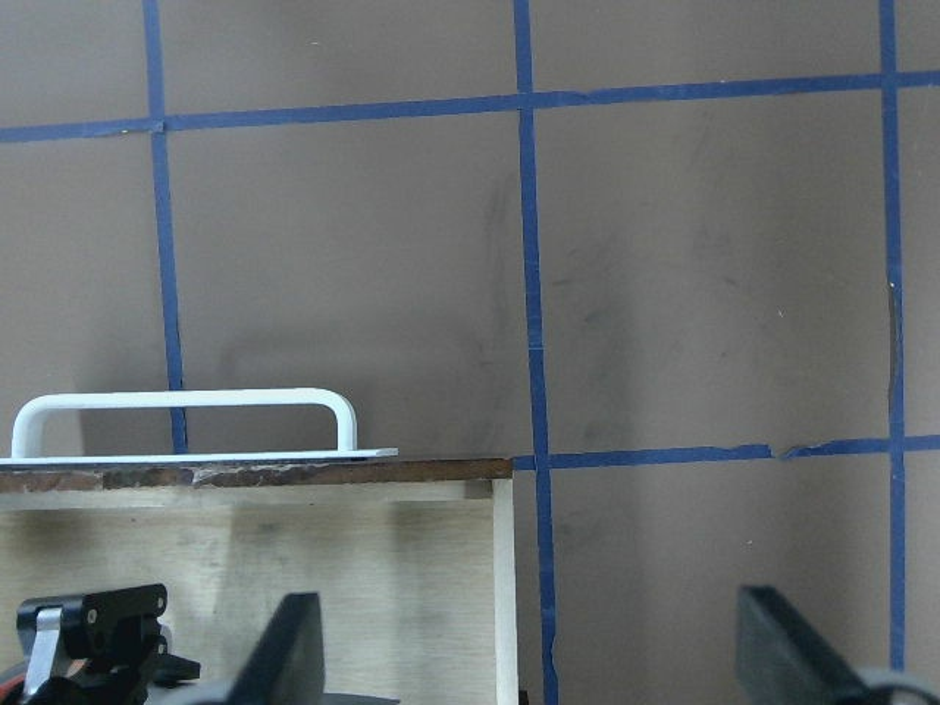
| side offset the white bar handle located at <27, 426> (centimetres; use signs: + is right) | -23.2 |
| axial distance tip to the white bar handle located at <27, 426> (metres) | 0.175 |
